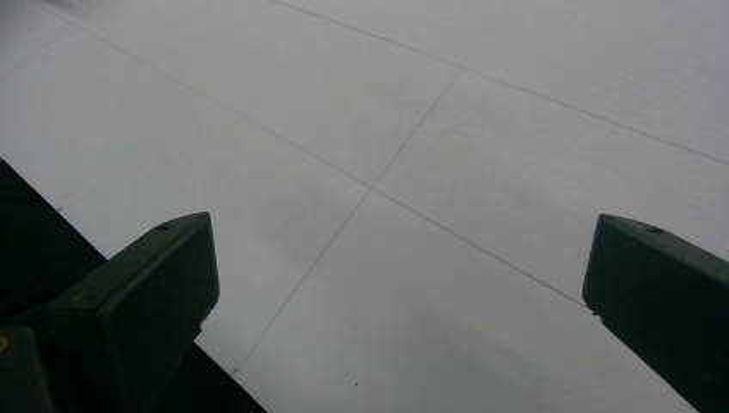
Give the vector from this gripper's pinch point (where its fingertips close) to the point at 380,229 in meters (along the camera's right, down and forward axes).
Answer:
(-0.001, 0.005, 0.070)

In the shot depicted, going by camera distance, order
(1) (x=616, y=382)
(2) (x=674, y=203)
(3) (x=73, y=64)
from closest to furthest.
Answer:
1. (1) (x=616, y=382)
2. (2) (x=674, y=203)
3. (3) (x=73, y=64)

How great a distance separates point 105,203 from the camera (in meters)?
0.22

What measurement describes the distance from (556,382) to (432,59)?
7.06 inches

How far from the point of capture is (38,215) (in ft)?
0.75

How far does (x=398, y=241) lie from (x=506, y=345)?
2.50 inches

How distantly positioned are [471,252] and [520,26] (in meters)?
0.15

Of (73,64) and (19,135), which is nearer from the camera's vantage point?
(19,135)

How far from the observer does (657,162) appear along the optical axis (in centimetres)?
17.4

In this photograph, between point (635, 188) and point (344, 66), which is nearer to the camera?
point (635, 188)

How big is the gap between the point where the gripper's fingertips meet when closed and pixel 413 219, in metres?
0.07

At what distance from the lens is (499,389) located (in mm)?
145

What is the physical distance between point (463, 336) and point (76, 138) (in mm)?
269

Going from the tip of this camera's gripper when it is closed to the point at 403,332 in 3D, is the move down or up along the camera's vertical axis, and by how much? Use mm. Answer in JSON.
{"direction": "down", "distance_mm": 48}

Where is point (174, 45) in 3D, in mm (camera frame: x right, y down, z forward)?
(-138, -117, 271)

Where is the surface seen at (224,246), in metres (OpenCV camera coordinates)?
(-0.072, 0.021, 0.194)

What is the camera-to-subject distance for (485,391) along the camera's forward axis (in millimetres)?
146

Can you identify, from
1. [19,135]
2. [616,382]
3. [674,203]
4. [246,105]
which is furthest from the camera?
[19,135]

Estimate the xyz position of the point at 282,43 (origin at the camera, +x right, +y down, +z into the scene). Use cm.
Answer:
(-5.5, -11.0, 25.2)

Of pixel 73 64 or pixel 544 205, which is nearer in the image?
pixel 544 205

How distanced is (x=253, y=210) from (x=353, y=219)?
5.5 cm

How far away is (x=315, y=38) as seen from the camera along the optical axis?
24.9 centimetres

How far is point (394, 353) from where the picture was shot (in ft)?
0.52

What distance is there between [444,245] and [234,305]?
104mm

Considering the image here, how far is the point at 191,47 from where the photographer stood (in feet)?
0.88

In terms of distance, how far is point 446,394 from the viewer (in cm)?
14.7

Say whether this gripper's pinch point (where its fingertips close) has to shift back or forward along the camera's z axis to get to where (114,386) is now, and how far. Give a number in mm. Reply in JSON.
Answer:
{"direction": "back", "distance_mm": 53}
